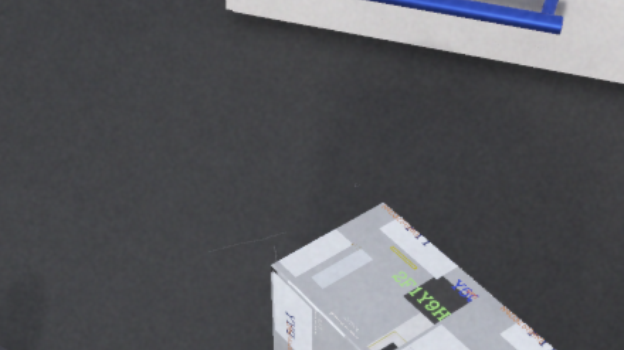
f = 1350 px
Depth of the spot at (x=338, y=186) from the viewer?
76.7 cm
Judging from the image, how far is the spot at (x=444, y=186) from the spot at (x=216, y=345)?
16.8 cm
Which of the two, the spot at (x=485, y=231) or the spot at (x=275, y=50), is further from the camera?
the spot at (x=275, y=50)
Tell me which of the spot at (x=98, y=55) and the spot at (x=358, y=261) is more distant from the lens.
the spot at (x=98, y=55)
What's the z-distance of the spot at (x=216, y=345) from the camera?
68.3 cm
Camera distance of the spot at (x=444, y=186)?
76.6 cm
